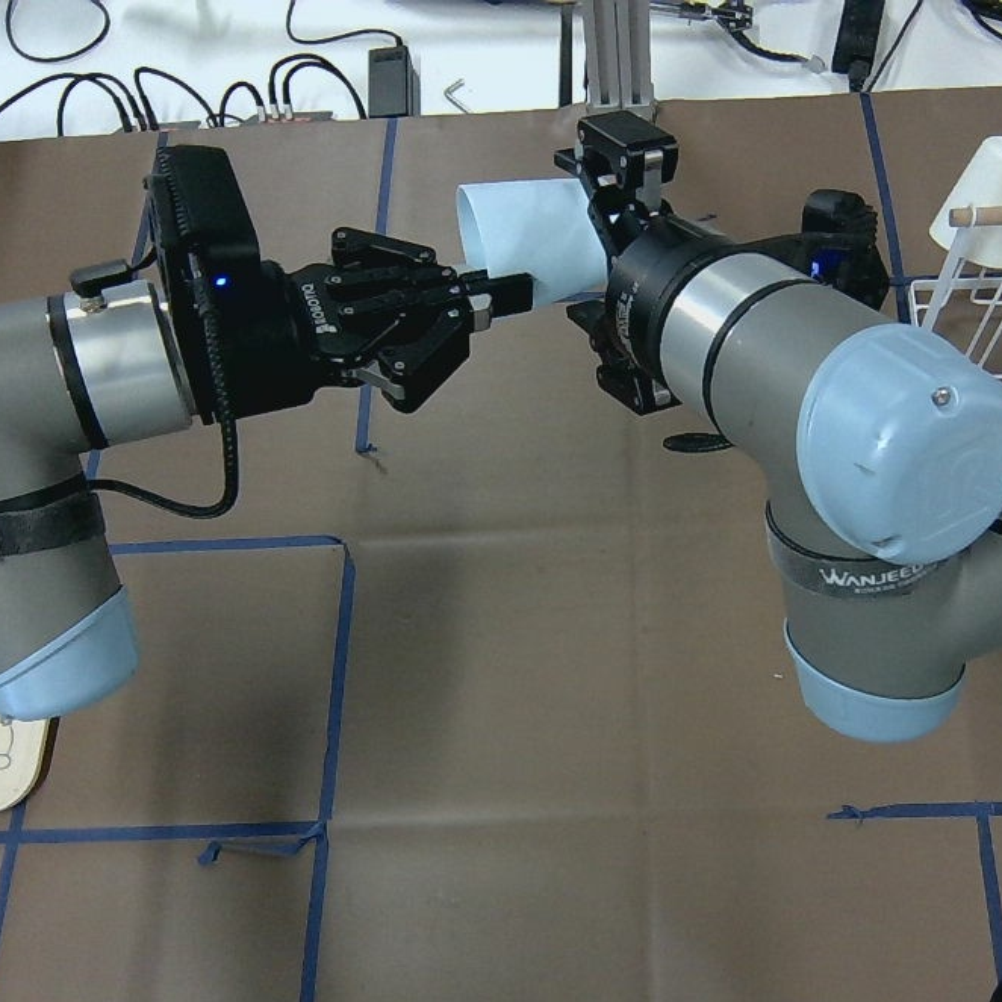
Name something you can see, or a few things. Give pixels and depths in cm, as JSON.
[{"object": "black power adapter", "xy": [392, 80], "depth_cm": 120.7}]
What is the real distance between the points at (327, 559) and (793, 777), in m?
0.422
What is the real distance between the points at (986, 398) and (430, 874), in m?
0.579
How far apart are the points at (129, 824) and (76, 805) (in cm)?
4.7
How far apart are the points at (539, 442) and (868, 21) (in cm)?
68.0
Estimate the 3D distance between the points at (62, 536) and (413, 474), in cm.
43.0
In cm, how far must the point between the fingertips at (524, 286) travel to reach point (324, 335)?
11.6
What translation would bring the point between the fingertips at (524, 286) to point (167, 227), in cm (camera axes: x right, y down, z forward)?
-14.1, 0.7, -13.2
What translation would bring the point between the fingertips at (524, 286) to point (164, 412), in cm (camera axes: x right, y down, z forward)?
-16.5, 7.9, -7.8
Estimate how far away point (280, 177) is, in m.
1.074
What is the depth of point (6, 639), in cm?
49.7
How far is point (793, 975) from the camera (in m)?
0.736
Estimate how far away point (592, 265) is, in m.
0.596
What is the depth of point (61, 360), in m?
0.477
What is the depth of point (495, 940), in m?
0.754
